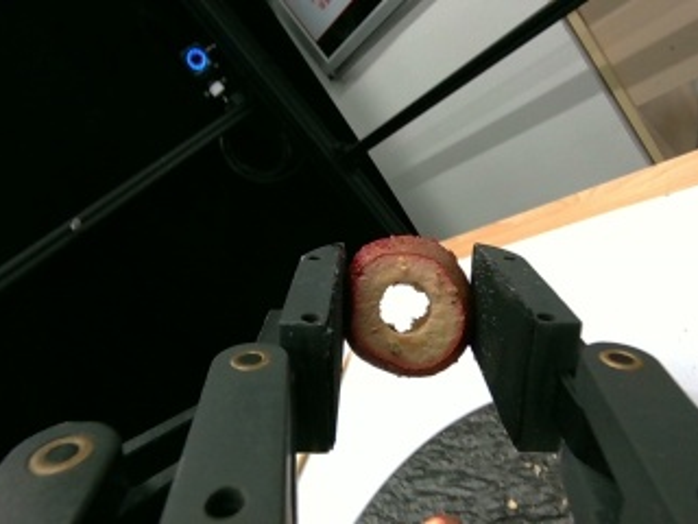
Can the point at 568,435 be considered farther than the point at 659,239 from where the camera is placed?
No

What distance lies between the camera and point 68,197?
4.135ft

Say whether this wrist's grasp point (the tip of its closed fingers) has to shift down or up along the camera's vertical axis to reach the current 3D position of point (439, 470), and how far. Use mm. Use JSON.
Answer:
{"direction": "down", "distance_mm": 104}

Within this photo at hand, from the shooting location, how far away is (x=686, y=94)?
1546 mm

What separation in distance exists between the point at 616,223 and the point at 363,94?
1.523 meters

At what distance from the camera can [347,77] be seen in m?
1.742

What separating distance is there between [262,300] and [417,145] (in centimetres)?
81.4

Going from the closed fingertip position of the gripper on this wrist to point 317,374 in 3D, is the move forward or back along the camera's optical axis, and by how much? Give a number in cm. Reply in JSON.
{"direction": "back", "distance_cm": 3.4}

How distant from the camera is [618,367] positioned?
67mm

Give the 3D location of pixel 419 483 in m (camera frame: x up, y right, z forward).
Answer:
(-0.120, 0.039, 0.254)

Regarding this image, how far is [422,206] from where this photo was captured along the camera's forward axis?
1.936 metres

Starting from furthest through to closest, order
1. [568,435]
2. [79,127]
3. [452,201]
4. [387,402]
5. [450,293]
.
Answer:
[452,201]
[79,127]
[387,402]
[450,293]
[568,435]

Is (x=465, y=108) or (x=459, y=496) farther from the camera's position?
(x=465, y=108)

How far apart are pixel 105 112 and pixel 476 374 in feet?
4.492

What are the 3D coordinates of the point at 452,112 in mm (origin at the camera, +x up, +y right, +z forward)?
(516, 359, 1616)

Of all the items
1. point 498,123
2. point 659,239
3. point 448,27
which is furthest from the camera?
point 498,123

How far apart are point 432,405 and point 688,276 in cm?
18.0

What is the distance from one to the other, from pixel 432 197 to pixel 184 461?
187.5 centimetres

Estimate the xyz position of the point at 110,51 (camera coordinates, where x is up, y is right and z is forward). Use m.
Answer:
(0.605, -0.683, 1.381)

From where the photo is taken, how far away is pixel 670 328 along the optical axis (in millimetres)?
241

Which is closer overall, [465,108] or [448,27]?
[448,27]

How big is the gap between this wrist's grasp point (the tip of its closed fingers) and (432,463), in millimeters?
181

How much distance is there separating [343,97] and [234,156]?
1.685 feet

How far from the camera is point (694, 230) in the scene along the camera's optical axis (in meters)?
0.286

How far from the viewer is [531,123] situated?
1.477 m

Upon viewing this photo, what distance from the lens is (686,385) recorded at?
20.9cm

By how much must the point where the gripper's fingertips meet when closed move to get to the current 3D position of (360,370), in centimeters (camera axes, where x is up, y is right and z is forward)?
(-9.7, -0.2, 34.9)
